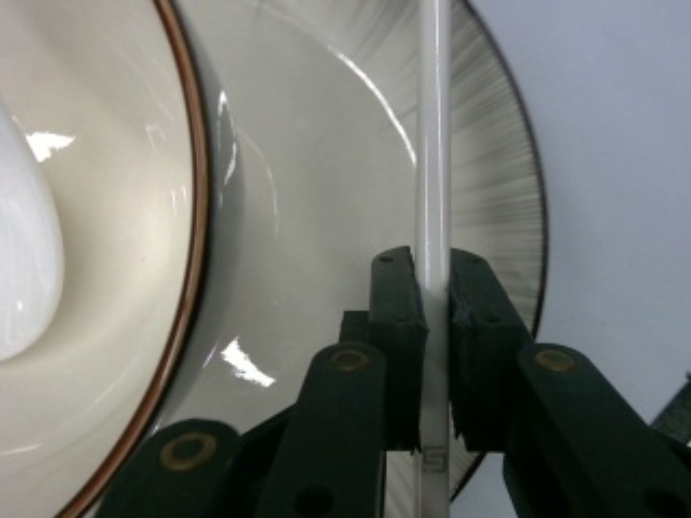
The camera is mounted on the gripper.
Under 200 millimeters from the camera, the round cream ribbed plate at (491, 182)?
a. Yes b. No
a
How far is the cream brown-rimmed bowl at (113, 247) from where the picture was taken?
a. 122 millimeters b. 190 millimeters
a
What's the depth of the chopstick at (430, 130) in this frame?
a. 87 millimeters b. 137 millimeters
a
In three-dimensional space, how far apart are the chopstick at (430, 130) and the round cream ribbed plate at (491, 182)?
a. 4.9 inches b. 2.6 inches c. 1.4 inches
c
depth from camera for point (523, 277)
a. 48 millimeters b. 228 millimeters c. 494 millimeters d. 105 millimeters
d
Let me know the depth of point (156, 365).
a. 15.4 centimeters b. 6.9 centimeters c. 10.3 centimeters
c
